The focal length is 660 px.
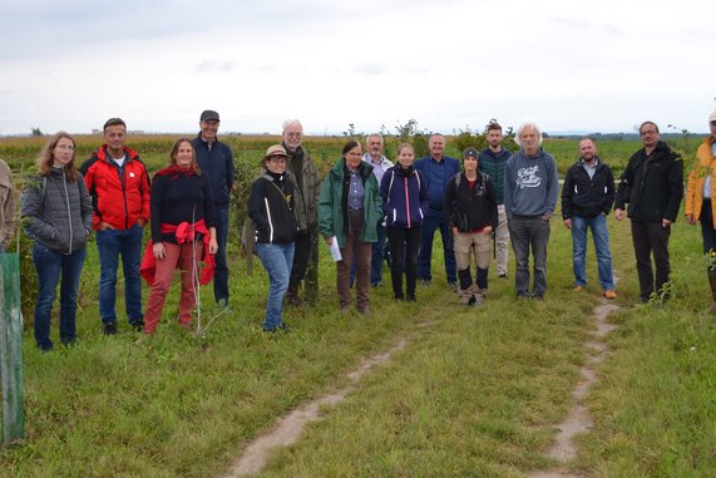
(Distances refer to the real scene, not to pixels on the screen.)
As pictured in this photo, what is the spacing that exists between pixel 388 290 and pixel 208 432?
16.1 feet

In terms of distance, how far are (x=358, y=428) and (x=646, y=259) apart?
16.9 feet

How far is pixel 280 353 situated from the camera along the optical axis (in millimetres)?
6576

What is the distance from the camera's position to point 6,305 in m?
4.68

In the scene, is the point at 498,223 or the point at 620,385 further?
the point at 498,223

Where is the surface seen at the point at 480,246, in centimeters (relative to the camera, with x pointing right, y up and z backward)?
(157, -9, -847)

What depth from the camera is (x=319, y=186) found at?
8.37 metres

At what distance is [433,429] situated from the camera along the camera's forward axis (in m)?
4.75

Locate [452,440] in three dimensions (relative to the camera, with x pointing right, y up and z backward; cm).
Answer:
(64, -137, -455)

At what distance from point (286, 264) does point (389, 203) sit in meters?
1.91

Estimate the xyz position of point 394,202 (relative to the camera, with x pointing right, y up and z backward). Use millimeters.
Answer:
(475, 476, -8607)

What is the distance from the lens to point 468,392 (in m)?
5.48

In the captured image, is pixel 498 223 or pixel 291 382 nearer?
pixel 291 382

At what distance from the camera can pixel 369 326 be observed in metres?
7.54

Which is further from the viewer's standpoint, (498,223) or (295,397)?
(498,223)

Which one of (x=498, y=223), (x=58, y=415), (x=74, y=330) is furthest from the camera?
(x=498, y=223)

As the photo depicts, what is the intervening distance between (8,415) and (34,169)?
2846mm

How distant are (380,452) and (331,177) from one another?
4.15 m

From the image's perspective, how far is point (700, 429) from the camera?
14.8 feet

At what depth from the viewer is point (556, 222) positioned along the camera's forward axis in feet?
60.7

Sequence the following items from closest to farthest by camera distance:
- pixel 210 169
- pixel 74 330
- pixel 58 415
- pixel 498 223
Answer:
pixel 58 415, pixel 74 330, pixel 210 169, pixel 498 223

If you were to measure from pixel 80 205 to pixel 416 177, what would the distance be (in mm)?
4145

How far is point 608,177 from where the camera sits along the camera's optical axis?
880cm
